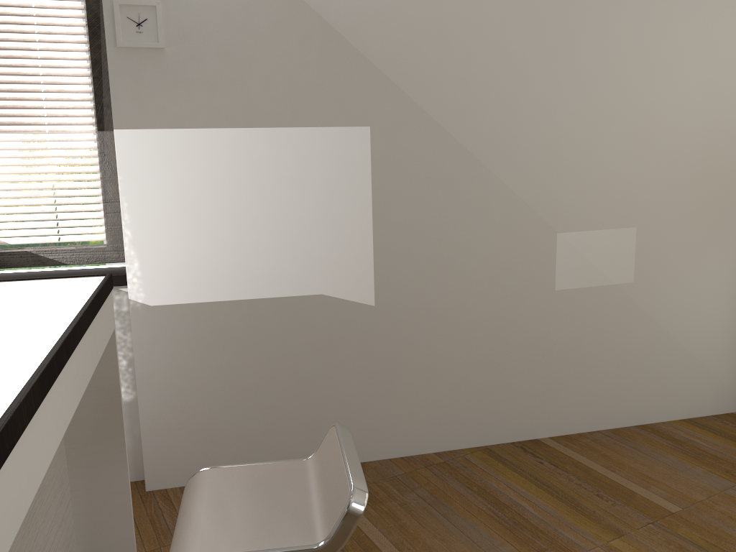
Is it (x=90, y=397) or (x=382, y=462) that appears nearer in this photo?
(x=90, y=397)

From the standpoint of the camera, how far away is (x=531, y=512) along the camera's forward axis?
9.07ft

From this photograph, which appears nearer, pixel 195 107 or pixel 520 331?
pixel 195 107

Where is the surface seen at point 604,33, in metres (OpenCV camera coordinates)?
(1.15, -1.18, 3.09)

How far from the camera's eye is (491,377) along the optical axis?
3307 millimetres

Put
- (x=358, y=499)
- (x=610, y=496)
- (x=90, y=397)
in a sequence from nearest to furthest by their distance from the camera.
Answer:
(x=358, y=499), (x=90, y=397), (x=610, y=496)

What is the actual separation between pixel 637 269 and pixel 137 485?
2.75m

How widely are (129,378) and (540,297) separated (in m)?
2.06

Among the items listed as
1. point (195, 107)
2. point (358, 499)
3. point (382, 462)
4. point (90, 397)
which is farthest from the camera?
point (382, 462)

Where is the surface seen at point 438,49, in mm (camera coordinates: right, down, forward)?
(323, -1034, 2907)

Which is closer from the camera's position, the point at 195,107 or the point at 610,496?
the point at 195,107

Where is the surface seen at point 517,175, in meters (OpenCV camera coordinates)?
(0.73, -0.49, 3.12)

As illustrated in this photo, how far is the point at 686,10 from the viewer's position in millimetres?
3177

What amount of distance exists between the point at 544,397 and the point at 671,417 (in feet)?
2.77

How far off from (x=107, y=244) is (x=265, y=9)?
1.29m

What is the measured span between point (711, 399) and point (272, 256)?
2678 mm

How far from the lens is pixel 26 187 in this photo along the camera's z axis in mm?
2863

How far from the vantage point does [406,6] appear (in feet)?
9.29

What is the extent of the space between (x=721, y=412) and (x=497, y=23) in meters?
2.58

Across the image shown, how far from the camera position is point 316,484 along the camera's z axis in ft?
5.16

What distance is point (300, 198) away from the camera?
2.88 metres

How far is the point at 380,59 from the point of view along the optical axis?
285 cm

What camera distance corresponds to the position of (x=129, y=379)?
9.71 ft
